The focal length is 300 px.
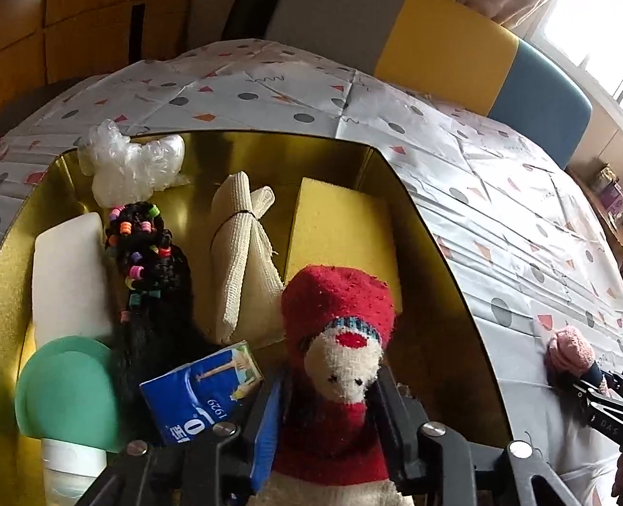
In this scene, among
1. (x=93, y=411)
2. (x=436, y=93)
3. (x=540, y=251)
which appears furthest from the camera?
(x=436, y=93)

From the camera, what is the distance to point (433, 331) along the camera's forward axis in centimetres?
16.7

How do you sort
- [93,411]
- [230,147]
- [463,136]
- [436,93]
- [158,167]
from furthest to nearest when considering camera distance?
[436,93] > [463,136] > [230,147] > [158,167] > [93,411]

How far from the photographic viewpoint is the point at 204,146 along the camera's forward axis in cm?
21.1

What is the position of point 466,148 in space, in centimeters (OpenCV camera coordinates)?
(30.3, -22.1, 51.1)

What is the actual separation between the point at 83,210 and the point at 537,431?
16.85 inches

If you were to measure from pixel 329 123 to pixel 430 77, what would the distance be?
0.619 metres

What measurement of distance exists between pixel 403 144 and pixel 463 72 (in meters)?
0.595

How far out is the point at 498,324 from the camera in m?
0.220

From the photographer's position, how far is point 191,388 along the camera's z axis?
0.338 ft

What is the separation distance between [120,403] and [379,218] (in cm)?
19.5

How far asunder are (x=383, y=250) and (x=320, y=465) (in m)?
0.135

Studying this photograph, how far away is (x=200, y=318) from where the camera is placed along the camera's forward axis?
0.144 meters

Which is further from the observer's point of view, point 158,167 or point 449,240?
point 449,240

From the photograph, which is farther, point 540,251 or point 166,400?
point 540,251

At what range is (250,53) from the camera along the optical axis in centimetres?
57.4

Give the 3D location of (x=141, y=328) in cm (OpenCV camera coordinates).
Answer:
(-8.4, 3.4, 12.5)

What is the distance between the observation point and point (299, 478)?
0.259 feet

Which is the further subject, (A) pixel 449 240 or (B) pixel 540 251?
(B) pixel 540 251

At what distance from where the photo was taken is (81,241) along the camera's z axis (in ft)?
0.498

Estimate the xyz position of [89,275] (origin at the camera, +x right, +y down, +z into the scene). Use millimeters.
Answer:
(-133, 8, 141)

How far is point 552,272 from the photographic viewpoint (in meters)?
0.314

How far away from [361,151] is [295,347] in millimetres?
186
